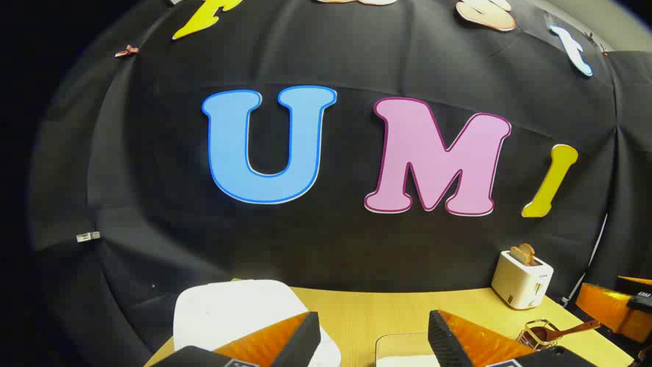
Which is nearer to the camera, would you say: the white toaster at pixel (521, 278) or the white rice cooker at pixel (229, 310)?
The white rice cooker sits closer.
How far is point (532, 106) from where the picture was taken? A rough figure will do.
I'd estimate 411 millimeters.
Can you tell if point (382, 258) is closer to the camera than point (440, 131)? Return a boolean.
false
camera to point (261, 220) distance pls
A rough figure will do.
The depth is 598 millimeters.
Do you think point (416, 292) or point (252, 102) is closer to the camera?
Closer: point (252, 102)
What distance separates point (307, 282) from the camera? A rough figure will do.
The depth is 666 millimeters.
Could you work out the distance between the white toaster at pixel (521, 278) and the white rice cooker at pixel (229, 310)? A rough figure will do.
Best guess: 769 millimeters.
